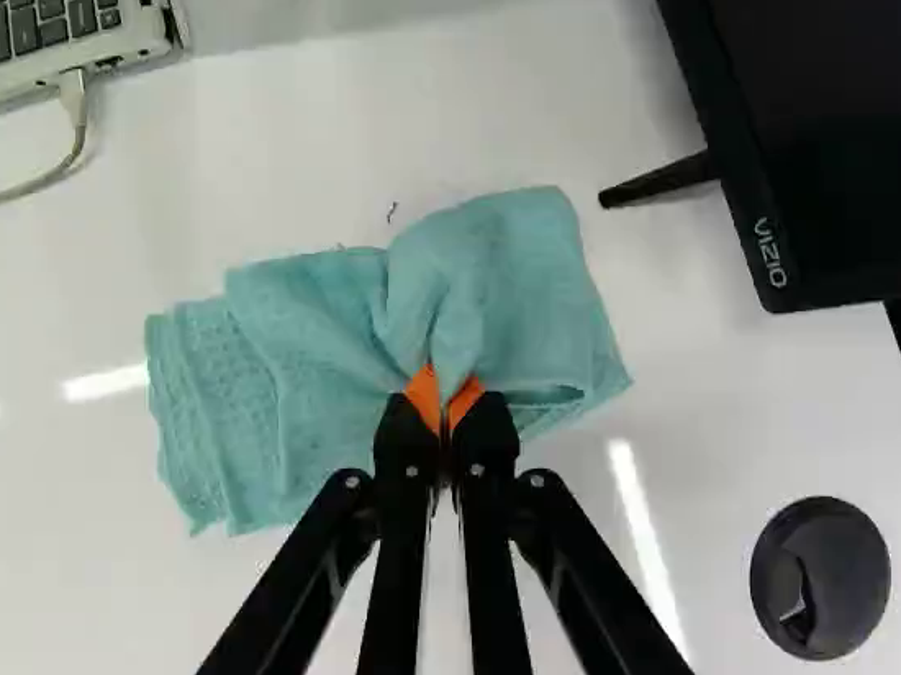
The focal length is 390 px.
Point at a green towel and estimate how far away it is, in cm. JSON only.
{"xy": [274, 372], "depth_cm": 19.8}
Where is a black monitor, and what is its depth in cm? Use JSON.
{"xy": [806, 12], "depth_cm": 13.9}
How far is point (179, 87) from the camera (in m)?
0.235
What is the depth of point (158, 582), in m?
0.200
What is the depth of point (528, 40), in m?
0.248
